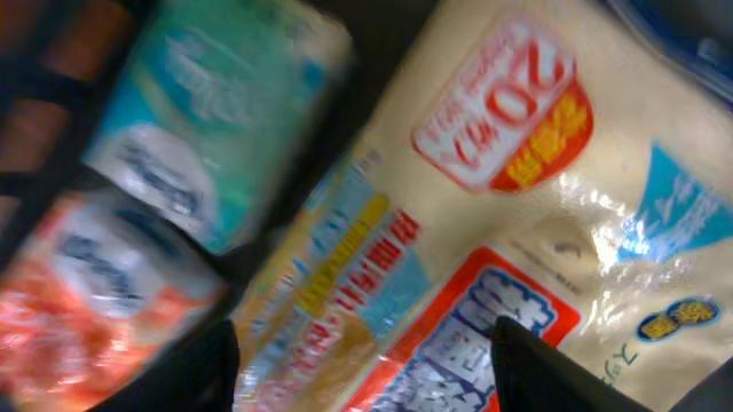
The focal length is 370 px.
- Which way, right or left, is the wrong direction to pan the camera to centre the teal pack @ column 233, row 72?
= right
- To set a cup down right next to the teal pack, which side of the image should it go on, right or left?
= left
